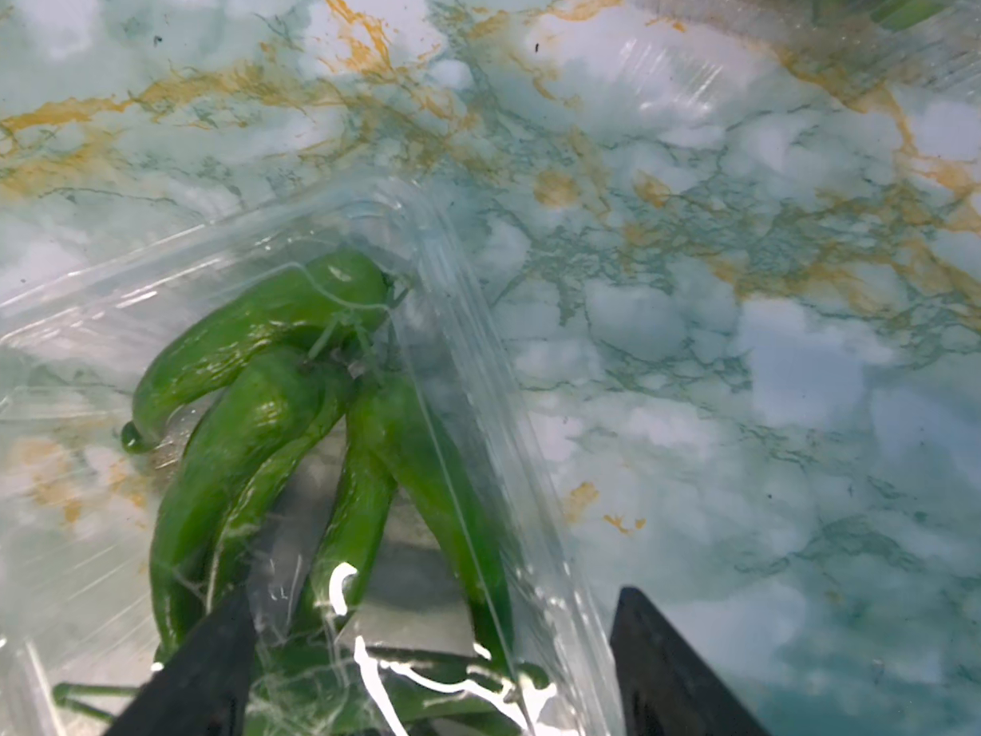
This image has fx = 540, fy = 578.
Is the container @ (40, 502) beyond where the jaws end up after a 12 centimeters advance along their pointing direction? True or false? False
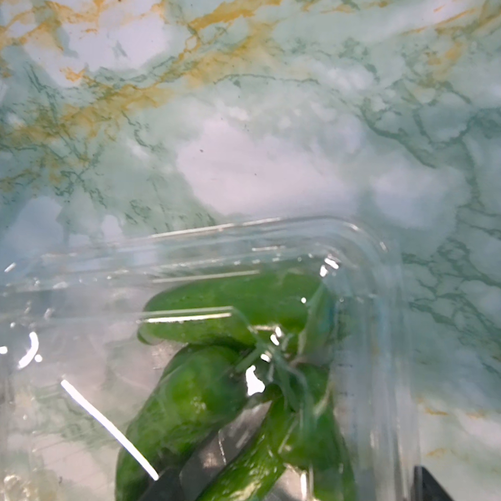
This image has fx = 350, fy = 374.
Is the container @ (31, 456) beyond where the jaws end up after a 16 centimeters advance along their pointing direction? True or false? False
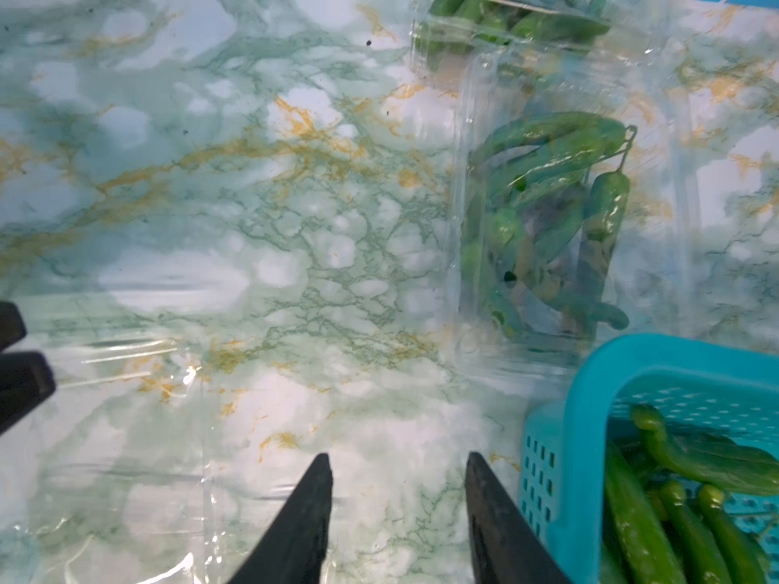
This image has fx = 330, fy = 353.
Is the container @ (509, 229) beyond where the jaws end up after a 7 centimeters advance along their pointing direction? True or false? True
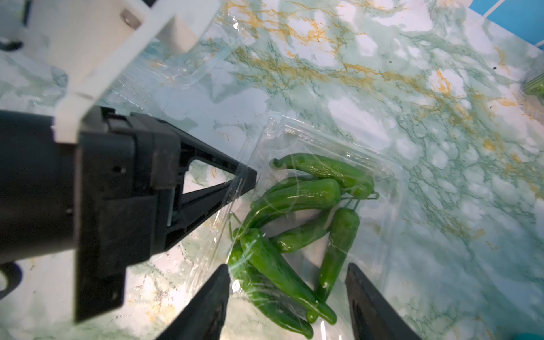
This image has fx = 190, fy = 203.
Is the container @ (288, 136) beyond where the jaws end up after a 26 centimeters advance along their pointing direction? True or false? False
